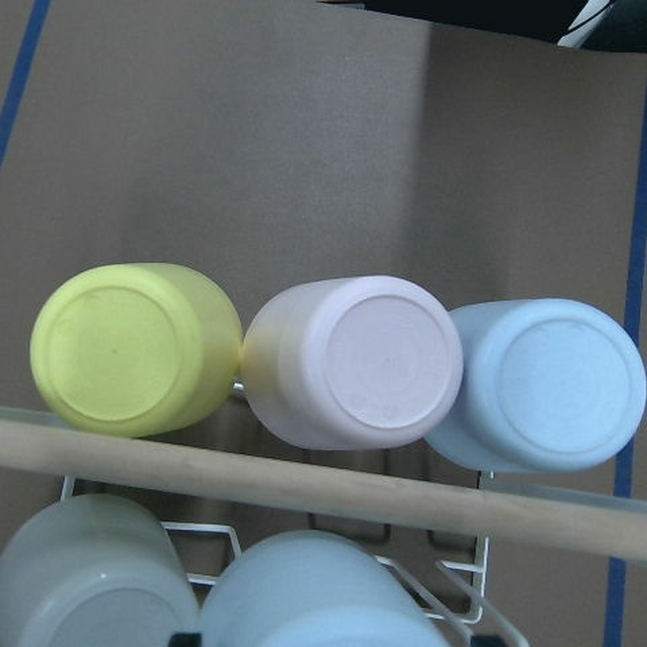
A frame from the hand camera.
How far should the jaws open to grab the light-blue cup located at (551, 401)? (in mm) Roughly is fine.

about 60 mm

